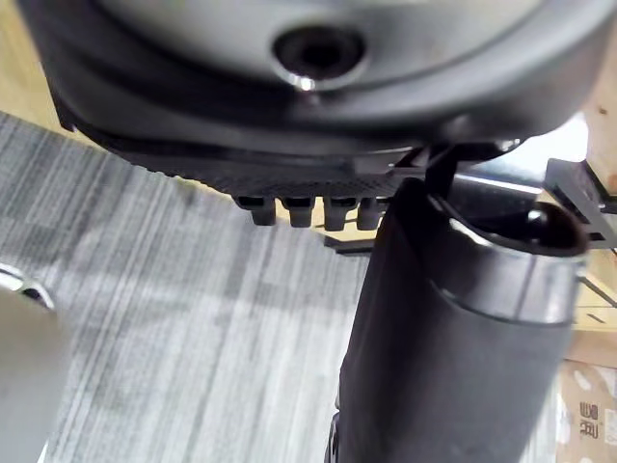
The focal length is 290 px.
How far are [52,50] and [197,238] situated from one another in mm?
727

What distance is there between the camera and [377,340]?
0.06m

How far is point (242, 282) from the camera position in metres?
0.79

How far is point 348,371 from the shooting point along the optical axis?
0.248ft

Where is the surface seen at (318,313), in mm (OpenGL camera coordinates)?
(-12, -215, -939)

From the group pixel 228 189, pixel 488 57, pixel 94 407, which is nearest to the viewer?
pixel 488 57

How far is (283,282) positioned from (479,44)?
85.0 centimetres

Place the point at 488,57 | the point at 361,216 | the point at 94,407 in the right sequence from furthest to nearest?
the point at 94,407 → the point at 361,216 → the point at 488,57

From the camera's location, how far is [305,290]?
911 millimetres

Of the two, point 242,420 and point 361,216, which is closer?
point 361,216

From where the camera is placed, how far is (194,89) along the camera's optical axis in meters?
0.05

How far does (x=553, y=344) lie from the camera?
5.1 centimetres

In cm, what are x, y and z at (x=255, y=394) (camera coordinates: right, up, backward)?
(-18.8, -41.5, -81.5)

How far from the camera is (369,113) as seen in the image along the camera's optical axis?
0.05m

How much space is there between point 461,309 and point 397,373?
1.9 cm

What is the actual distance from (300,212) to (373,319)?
7.4cm

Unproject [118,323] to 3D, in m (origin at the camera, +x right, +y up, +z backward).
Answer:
(-0.437, -0.163, -0.612)

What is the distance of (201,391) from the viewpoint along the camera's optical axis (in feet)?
2.37

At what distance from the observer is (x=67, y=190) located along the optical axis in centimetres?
57.2

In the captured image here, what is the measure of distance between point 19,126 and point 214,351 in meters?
0.62

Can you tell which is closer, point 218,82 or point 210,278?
point 218,82

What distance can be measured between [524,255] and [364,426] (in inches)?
1.95
